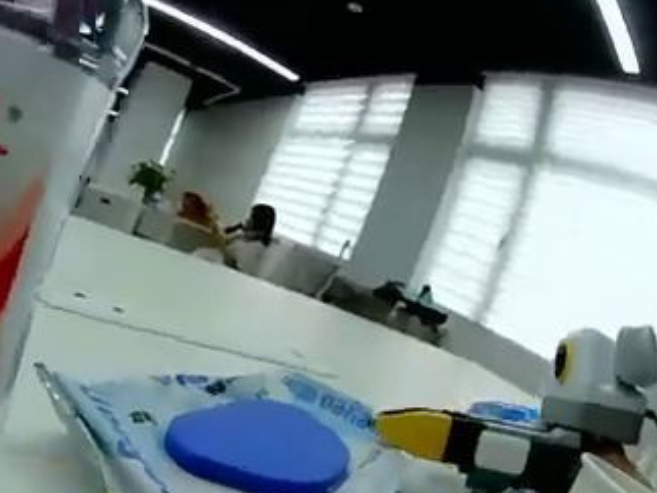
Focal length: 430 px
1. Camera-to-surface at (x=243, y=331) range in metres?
0.45
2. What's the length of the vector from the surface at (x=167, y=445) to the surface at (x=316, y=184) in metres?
4.14
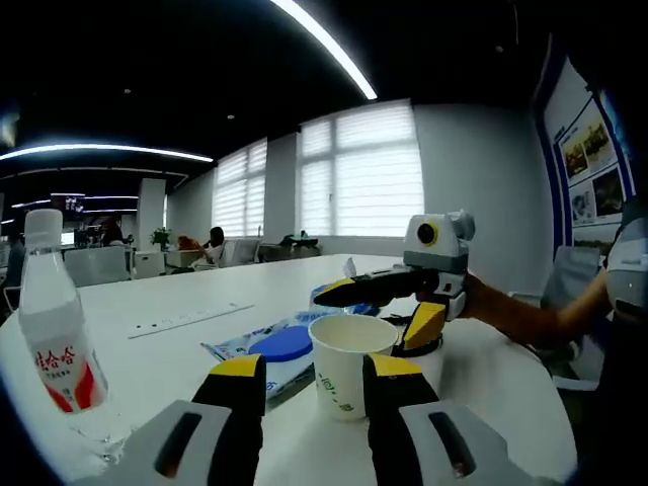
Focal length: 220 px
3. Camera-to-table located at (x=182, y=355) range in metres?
0.23
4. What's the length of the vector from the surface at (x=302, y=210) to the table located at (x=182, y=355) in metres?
2.96
